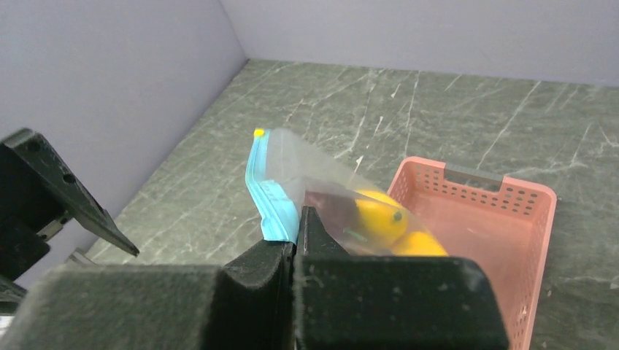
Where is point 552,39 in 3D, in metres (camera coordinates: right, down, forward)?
(0.430, -0.244, 0.567)

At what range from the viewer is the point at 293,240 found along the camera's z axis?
0.10 m

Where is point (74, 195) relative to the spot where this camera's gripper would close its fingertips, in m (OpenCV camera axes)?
(-0.190, -0.001, 0.106)

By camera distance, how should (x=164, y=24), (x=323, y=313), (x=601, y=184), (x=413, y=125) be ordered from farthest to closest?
1. (x=164, y=24)
2. (x=413, y=125)
3. (x=601, y=184)
4. (x=323, y=313)

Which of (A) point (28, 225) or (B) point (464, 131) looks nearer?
(A) point (28, 225)

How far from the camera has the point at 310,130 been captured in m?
0.73

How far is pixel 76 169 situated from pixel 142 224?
0.18 m

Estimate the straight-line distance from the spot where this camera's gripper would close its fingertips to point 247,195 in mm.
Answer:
543

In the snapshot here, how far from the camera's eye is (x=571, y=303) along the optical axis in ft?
1.34

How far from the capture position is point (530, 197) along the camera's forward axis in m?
0.44

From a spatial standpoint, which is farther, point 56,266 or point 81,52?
point 56,266

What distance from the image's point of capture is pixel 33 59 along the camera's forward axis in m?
0.58

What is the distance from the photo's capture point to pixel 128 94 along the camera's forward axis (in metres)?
0.74

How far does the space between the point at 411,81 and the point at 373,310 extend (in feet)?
2.53

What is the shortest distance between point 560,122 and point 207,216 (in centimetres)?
70.1

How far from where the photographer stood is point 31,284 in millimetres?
662

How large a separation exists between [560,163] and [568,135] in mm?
65

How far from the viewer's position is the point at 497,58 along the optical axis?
64.1 cm

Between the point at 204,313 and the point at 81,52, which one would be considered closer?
the point at 204,313

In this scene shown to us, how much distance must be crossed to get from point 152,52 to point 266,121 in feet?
1.05

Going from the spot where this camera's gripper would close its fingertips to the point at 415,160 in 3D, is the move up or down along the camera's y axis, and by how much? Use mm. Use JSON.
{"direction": "up", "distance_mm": 39}

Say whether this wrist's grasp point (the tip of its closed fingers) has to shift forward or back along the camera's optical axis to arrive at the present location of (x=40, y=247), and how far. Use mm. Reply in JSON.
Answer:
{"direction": "forward", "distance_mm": 121}

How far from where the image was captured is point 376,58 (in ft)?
2.57

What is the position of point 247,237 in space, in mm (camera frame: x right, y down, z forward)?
(-130, 123, 612)

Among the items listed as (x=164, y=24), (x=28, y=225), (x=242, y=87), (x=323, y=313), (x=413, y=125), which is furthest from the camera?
(x=242, y=87)

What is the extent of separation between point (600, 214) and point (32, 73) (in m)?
0.98

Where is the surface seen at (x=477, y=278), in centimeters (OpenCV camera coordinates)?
(1.7, 1.1, 3.4)
